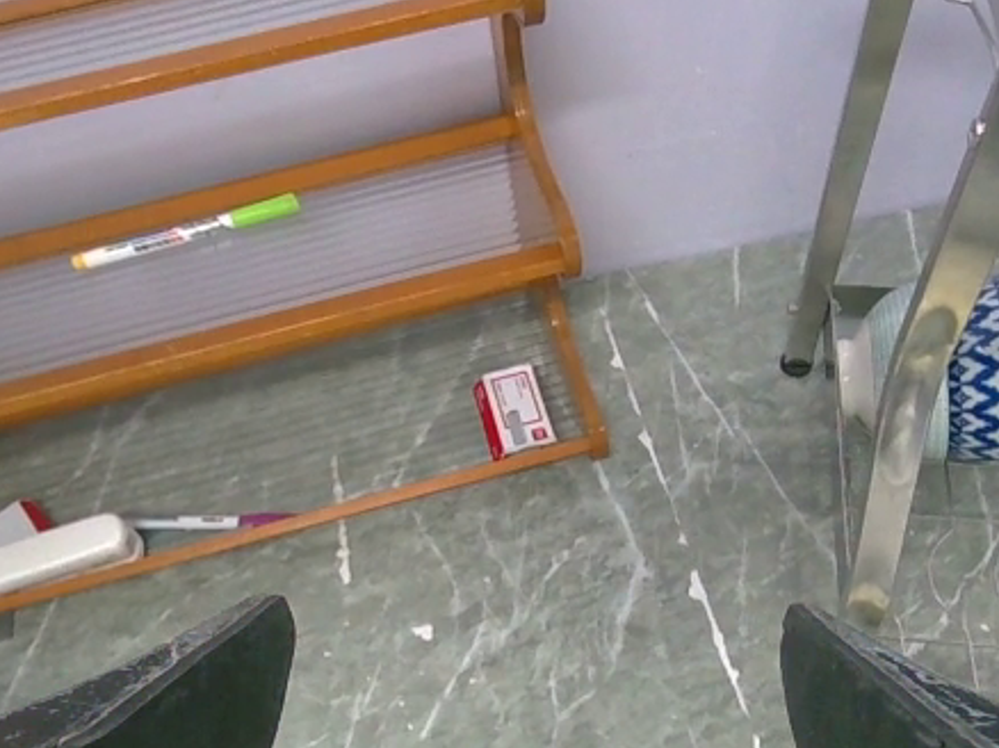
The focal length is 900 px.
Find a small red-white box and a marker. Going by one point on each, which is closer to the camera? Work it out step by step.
Small red-white box: pixel (509, 397), depth: about 63.4 cm
Marker: pixel (281, 206), depth: about 55.7 cm
Compare the depths: 55.7 < 63.4
Closer: marker
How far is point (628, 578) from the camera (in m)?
0.589
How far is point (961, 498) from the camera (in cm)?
60.2
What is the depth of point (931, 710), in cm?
9.9
